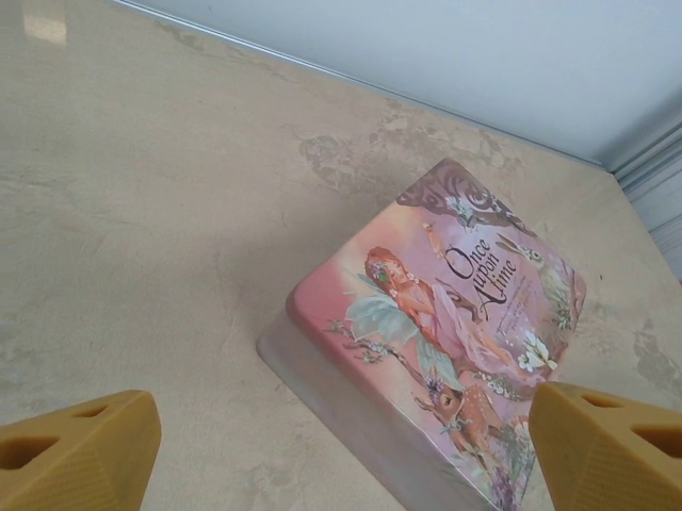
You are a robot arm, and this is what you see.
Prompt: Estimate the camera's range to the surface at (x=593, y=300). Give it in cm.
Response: about 53.3 cm

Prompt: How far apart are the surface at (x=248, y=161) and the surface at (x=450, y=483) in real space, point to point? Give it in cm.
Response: about 31.1 cm

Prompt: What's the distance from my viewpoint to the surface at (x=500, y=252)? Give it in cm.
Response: about 35.0 cm

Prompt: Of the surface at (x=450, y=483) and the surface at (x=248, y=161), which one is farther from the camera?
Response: the surface at (x=248, y=161)

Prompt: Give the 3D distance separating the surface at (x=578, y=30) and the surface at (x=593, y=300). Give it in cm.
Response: about 40.9 cm

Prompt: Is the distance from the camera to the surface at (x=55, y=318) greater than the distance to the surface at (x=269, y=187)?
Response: nope

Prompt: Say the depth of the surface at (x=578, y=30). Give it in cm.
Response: about 62.0 cm

